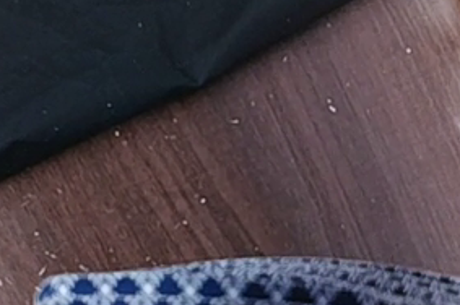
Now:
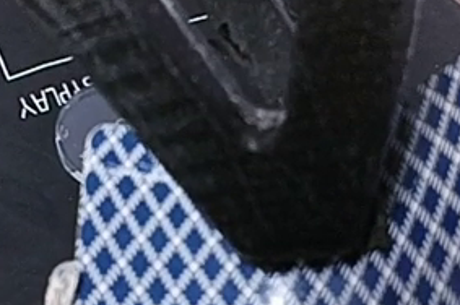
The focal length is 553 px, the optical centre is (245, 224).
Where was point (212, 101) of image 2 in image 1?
moved
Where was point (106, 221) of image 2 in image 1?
moved
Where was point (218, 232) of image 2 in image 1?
moved
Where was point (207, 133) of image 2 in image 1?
moved
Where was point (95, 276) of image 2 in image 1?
moved
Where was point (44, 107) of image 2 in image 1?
out of view
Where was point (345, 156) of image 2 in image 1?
moved
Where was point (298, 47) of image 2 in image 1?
moved
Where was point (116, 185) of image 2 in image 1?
moved
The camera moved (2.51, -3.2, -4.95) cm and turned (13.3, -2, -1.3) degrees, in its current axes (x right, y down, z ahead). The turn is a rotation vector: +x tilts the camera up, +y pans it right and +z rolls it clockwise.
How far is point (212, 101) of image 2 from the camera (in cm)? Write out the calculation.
Match in image 1: it moved, so can't triangulate
Estimated depth ~ 5.3 cm
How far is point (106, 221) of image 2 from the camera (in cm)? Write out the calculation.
Match in image 1: it moved, so can't triangulate
Estimated depth ~ 6.1 cm
